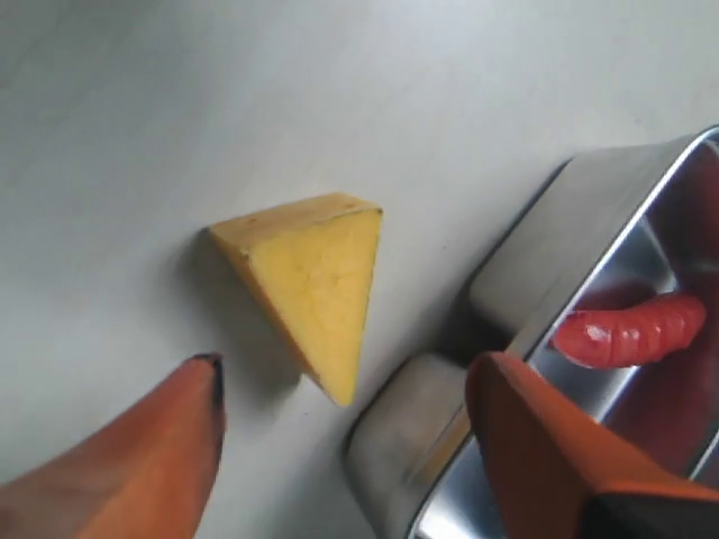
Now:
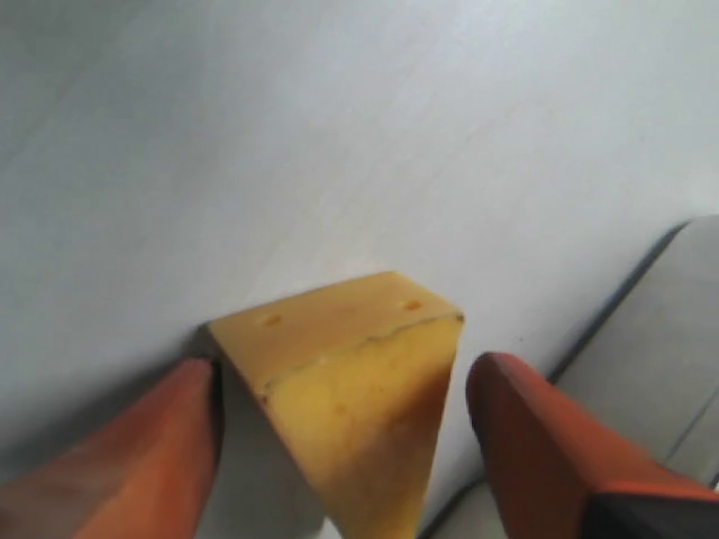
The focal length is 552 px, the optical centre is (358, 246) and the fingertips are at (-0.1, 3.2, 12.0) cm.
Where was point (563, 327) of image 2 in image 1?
[477, 238]
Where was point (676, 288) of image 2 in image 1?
[565, 204]
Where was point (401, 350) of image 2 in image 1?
[338, 231]
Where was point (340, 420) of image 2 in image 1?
[299, 275]
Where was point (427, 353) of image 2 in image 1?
[356, 234]
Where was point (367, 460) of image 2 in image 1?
[320, 307]
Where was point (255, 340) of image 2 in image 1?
[239, 230]
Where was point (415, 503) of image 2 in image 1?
[357, 343]
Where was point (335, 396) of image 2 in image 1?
[294, 258]
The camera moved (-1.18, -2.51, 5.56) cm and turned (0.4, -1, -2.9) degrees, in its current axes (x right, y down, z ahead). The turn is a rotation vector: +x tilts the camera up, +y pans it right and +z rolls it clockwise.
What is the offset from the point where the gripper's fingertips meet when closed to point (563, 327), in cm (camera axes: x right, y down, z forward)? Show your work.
Match in image 1: (477, 238)
Lens distortion: small
Corrected for the turn = (477, 238) rotated by (-0.4, 1, 2.9) degrees = (487, 248)
Shift in y = 248 - 327 = -79 px
Pixels from centre = 248 - 246 = 2 px
Depth = (focal length * move down - pixels from centre * move ahead) / shift = (552 * (-2.51) - 2 * 5.56) / (-79) = (-1385.52 - 11.12) / (-79) = -1396.64 / (-79) = 17.7 cm
Right of the camera = (x - centre x) * depth / focal length = (563 - 358) * 17.7 / 552 = 6.6 cm
Down from the camera = (y - centre y) * depth / focal length = (327 - 246) * 17.7 / 552 = 2.6 cm
From the fingertips = (right, down, depth) - fingertips = (6.6, 2.6, 17.7) - (-0.1, 3.2, 12.0) = (6.7, -0.6, 5.7) cm
Would closing now pinch that exact spot? no
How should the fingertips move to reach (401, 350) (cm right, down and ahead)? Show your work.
Match in image 1: (338, 231)
Lens distortion: small
Corrected for the turn = (338, 231) rotated by (-0.4, 1, 2.9) degrees = (348, 234)
Shift in y = 234 - 350 = -116 px
Pixels from centre = 234 - 246 = -12 px
Depth = (focal length * move down - pixels from centre * move ahead) / shift = (552 * (-2.51) - (-12) * 5.56) / (-116) = (-1385.52 - (-66.72)) / (-116) = -1318.8 / (-116) = 11.4 cm
Right of the camera = (x - centre x) * depth / focal length = (401 - 358) * 11.4 / 552 = 0.9 cm
Down from the camera = (y - centre y) * depth / focal length = (350 - 246) * 11.4 / 552 = 2.1 cm
From the fingertips = (right, down, depth) - fingertips = (0.9, 2.1, 11.4) - (-0.1, 3.2, 12.0) = (1.0, -1.1, -0.6) cm
Would closing now pinch that exact spot? maybe
